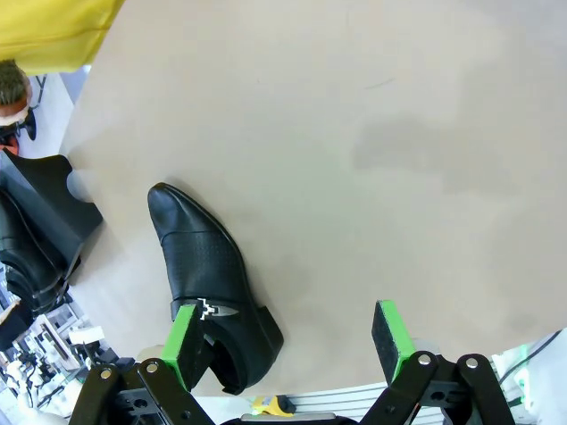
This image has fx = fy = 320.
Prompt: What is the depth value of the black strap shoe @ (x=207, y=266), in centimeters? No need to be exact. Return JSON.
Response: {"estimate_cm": 36}

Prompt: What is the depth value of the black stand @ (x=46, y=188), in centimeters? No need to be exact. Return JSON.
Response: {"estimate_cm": 46}

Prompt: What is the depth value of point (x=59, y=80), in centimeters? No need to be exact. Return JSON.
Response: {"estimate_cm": 197}

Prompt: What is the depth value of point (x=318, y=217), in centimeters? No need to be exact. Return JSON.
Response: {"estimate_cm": 32}

